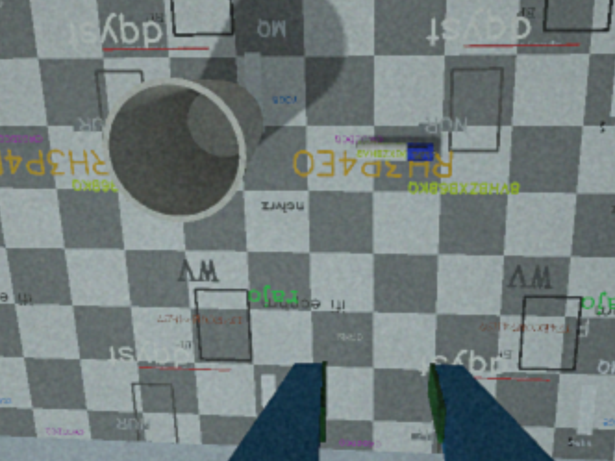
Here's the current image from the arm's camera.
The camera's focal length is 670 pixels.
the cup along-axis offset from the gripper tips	237 mm.
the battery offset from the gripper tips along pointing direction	239 mm.
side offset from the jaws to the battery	23 mm right.
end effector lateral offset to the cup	97 mm left.
